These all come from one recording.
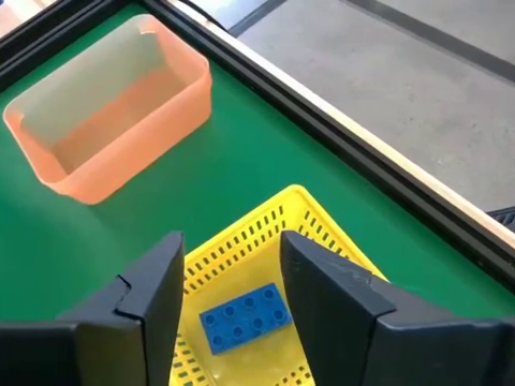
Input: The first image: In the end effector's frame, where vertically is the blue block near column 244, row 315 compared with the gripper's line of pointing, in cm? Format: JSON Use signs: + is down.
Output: {"down_cm": 12.4}
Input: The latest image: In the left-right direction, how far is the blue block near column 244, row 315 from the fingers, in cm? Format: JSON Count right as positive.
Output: {"right_cm": 1.7}
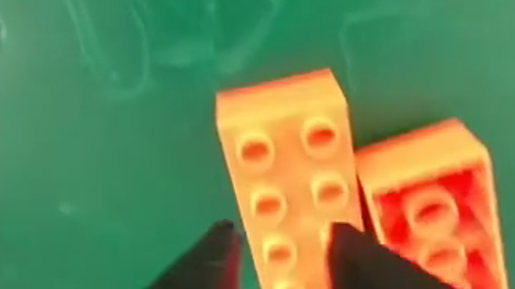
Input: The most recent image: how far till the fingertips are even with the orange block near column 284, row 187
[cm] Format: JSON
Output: {"estimate_cm": 1.9}
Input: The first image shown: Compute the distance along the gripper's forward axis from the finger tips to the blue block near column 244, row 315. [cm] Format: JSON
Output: {"estimate_cm": 11.9}
